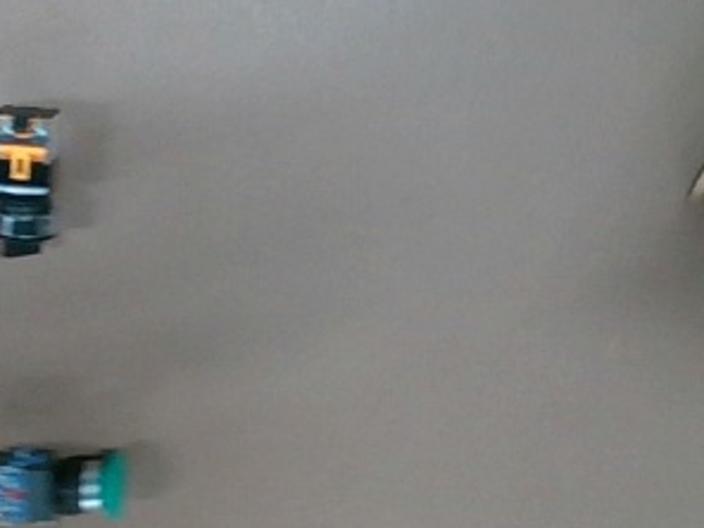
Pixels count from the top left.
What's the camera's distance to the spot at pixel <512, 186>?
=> 51.5 cm.
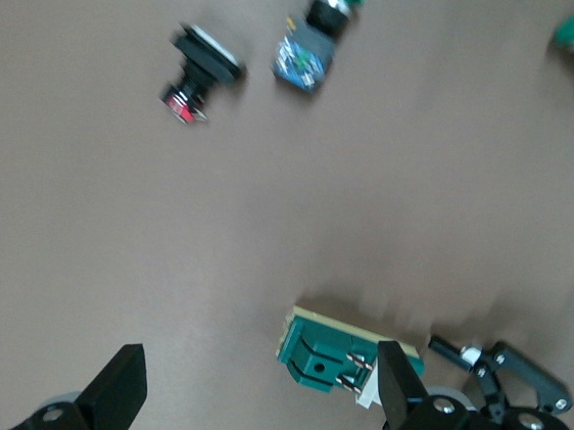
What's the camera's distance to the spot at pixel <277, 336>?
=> 35.5 cm.
